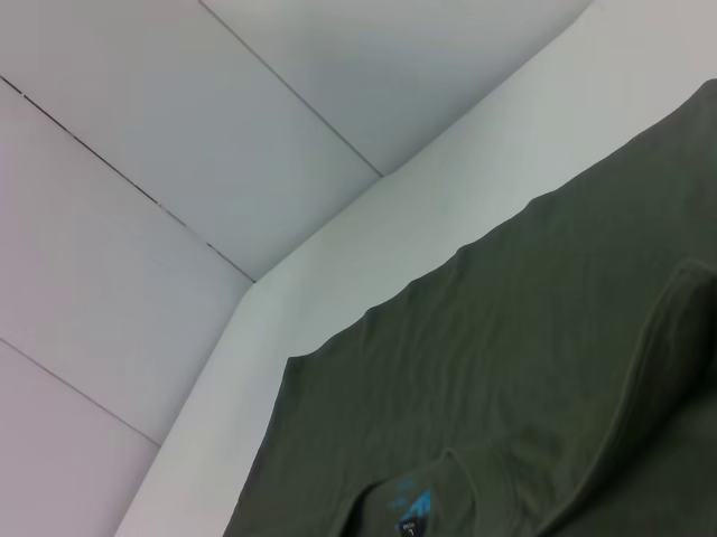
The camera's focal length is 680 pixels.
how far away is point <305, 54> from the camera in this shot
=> 37.5 in
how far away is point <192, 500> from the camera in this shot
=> 30.7 in
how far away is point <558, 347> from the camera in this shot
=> 17.4 in
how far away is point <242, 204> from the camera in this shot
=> 45.8 in
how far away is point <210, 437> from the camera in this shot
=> 34.7 in
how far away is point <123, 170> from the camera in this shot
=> 46.3 in
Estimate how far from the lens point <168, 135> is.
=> 43.6 in
